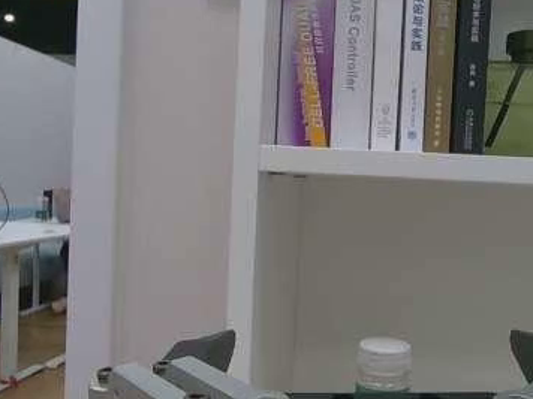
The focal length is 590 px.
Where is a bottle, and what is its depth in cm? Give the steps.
Location: (382, 356)
Edge pixels: (358, 365), (410, 365)
Apparent span = 410 − 358 = 52 px
Actual span ≈ 3.8 cm
Depth = focal length × actual span ÷ apparent span = 590 × 3.8 ÷ 52 = 43.1 cm
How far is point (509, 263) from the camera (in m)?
0.635
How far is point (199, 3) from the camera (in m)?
0.649
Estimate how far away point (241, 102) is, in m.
0.404
